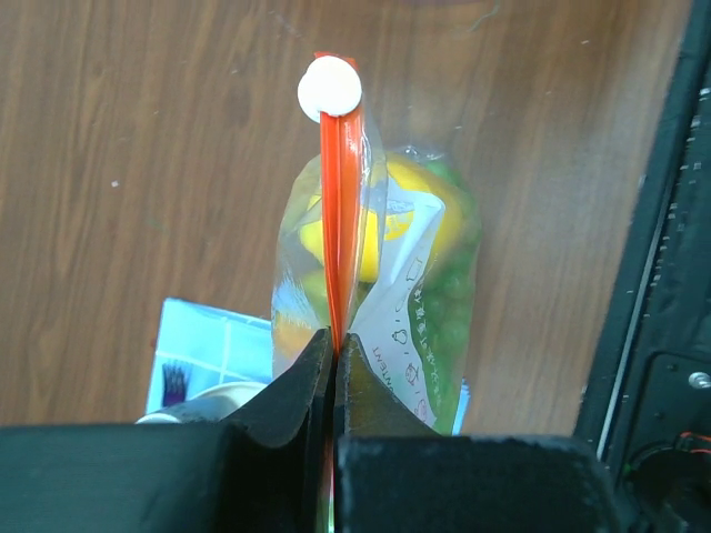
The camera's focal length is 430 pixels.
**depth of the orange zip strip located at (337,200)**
12.0 cm

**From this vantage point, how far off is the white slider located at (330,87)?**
11.6 cm

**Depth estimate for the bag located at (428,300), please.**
19.2 cm

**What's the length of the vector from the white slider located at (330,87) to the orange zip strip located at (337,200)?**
3.0 cm

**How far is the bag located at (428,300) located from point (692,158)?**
29.5 cm

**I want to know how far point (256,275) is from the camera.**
42.3 cm

